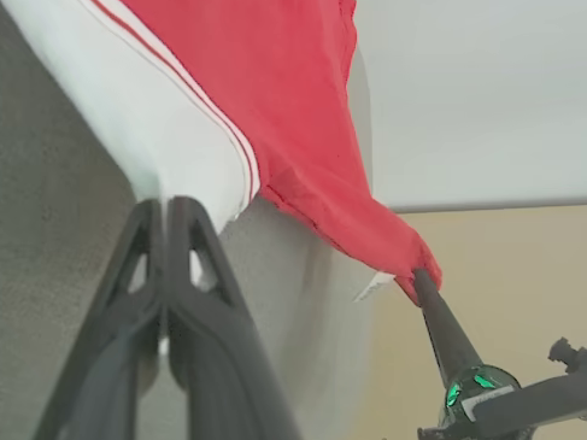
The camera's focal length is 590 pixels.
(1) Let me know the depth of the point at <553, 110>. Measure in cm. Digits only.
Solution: 115.5
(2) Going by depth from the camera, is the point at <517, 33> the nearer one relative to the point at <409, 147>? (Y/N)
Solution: Y.
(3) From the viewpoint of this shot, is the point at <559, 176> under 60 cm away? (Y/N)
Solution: N.
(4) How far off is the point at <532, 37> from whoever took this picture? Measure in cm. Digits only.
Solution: 99.2
